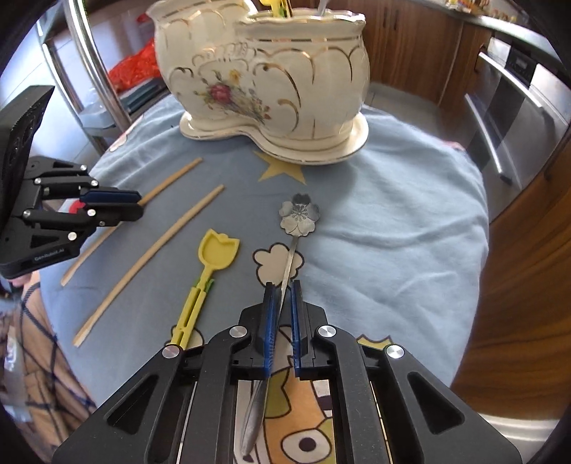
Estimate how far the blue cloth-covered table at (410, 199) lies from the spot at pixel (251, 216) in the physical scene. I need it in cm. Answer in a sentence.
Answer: The vector from the spot at pixel (251, 216) to the blue cloth-covered table at (410, 199) has a length of 12.2 centimeters.
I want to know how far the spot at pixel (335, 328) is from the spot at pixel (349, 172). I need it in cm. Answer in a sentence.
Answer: Measured point to point, the spot at pixel (335, 328) and the spot at pixel (349, 172) are 12.7 centimeters apart.
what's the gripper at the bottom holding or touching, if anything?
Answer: a thin metal utensil with a flower-shaped end
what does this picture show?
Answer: a black gripper reaches over a table covered in a blue cartoon-print cloth, with wooden sticks, a small yellow shovel-shaped utensil and a cream floral ceramic holder on it, and another gripper on the left.
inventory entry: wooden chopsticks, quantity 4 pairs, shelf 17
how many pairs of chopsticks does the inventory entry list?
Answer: the entry lists 4 pairs of chopsticks.
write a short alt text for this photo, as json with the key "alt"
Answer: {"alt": "black robot grippers over a table with a blue cloth, wooden sticks, small utensils and a floral ceramic holder"}
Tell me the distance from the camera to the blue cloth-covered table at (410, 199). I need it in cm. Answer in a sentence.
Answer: In camera coordinates, the blue cloth-covered table at (410, 199) has a depth of 14.9 centimeters.
